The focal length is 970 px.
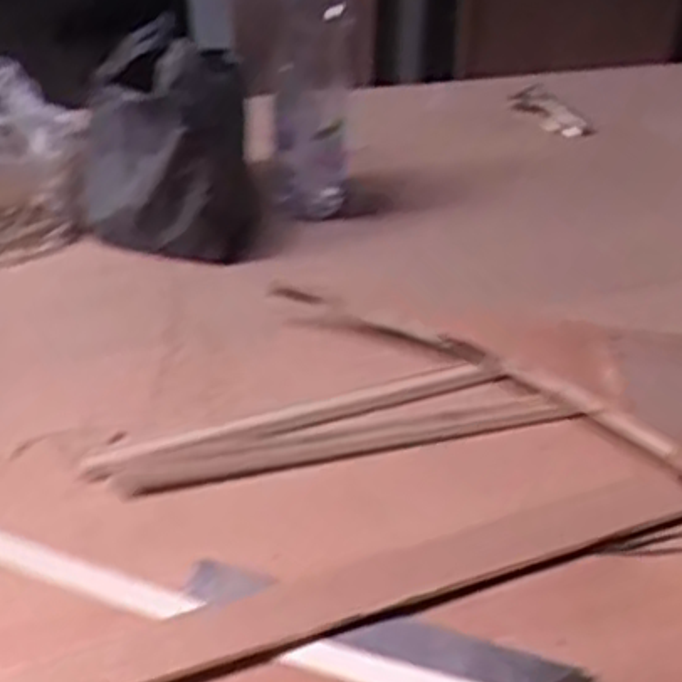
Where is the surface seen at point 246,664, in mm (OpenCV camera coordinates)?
(-69, 234, 698)

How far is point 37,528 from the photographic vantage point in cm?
77.0

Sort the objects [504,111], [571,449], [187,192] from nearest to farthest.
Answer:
[571,449] → [187,192] → [504,111]

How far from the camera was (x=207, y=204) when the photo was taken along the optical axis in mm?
954

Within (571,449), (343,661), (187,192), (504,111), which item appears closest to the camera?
(343,661)

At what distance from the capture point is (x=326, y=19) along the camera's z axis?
0.990 m

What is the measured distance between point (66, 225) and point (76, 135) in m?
0.110

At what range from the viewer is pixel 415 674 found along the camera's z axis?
2.200ft

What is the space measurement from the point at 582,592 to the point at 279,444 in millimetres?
286

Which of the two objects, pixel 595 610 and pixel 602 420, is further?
pixel 602 420

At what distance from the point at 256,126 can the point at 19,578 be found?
0.543m

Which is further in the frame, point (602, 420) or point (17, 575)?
point (602, 420)

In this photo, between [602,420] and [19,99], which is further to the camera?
[19,99]

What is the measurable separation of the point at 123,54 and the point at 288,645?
0.616 metres

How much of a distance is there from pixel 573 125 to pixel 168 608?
2.559 feet

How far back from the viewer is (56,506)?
0.779 metres

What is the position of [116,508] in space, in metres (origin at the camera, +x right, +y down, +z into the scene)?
(-0.185, 0.138, 0.792)

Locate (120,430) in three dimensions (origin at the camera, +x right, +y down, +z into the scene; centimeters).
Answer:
(-19.8, 8.0, 86.1)

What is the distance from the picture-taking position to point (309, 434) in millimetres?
866

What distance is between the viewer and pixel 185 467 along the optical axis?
82.6 centimetres

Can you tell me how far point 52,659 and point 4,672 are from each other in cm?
3.4

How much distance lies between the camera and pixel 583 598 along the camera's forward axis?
0.726m

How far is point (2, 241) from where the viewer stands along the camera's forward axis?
1.005 meters
